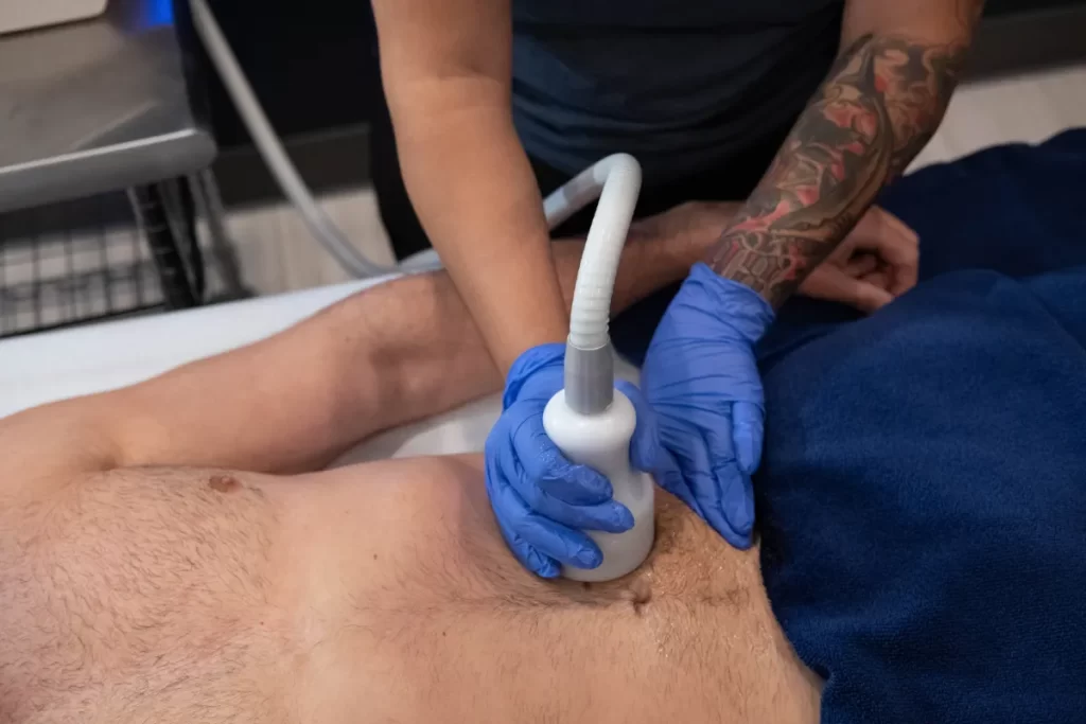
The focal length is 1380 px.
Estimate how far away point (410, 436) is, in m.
1.182
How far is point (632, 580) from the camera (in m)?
0.967
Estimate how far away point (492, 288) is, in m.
1.050
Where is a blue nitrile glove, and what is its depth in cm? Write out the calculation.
Pixel: (711, 399)
Edges: (702, 264), (717, 531)
Apparent size = √((717 − 702)² + (531 − 264)²) = 267 px
Real size ≈ 20.3 cm
Distance = focal length × real size / apparent size = 1380 × 20.3 / 267 = 104.9 cm
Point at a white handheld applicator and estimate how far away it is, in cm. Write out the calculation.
Pixel: (592, 365)
Edges: (592, 166), (608, 580)
Apparent size = √((608 − 592)² + (580 − 166)²) = 414 px
Real size ≈ 25.4 cm
Distance = focal length × real size / apparent size = 1380 × 25.4 / 414 = 84.7 cm
